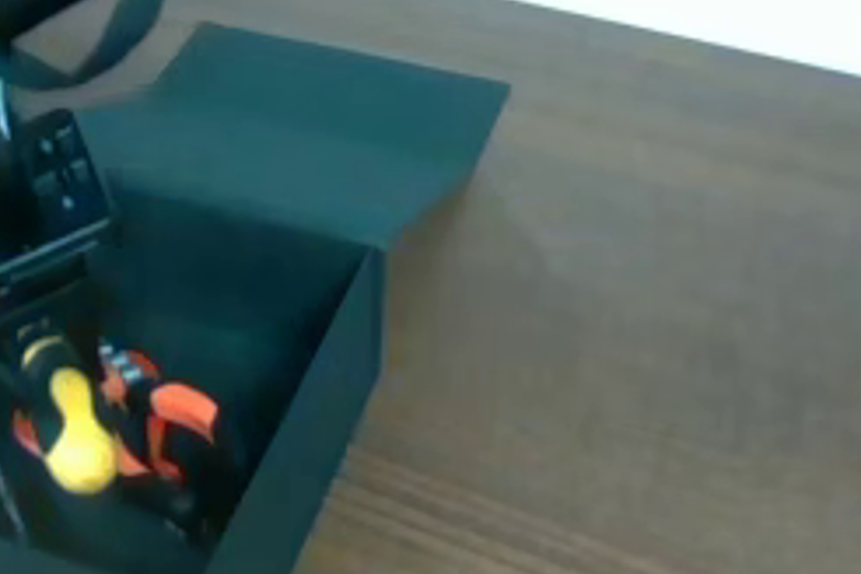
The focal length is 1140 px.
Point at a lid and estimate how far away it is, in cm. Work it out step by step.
Position in the image: (302, 134)
Edges: (135, 98), (467, 170)
Size in the image = sqrt((467 - 135)^2 + (170 - 98)^2) = 340 px
Physical size ≈ 20.3 cm
Distance = focal length * physical size / size in the image = 1140 * 20.3 / 340 = 68.1 cm
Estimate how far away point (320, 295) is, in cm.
50.1
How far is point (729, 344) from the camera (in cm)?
54.8
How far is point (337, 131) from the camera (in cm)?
65.5
